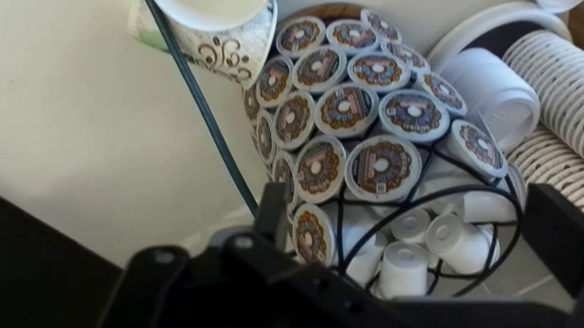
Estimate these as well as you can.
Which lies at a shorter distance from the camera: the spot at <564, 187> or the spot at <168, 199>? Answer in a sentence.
I'd say the spot at <564, 187>.
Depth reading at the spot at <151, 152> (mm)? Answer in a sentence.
The depth is 522 mm.
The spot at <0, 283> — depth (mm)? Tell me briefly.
Around 457 mm.
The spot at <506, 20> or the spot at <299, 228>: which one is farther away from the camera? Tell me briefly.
Farther: the spot at <506, 20>
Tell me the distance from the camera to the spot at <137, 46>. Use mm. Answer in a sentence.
I'd estimate 437 mm.
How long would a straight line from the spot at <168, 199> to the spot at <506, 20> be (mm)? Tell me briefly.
Straight line: 463 mm.
